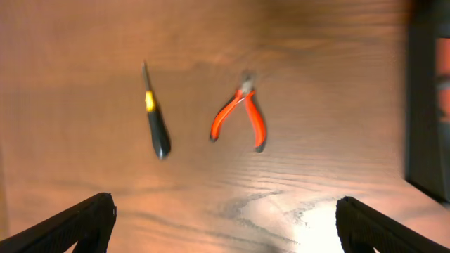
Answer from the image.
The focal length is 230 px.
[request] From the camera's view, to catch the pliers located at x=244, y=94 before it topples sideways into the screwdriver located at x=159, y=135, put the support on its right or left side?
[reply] Left
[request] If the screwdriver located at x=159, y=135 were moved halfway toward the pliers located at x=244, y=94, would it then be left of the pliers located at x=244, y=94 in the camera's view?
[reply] Yes
